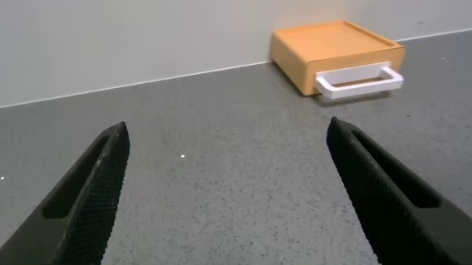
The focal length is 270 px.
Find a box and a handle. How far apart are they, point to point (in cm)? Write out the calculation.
Box: at (340, 61), depth: about 50.9 cm
Handle: at (379, 70), depth: about 52.3 cm
Gap across the image: about 8.5 cm
Depth gap = 52.3 - 50.9 = 1.4 cm
Straight-line distance = sqrt(gap across the image^2 + depth gap^2) = sqrt(8.5^2 + 1.4^2) = 8.6 cm
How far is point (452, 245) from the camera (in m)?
0.062
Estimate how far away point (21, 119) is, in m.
0.630
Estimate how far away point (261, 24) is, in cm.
66.0
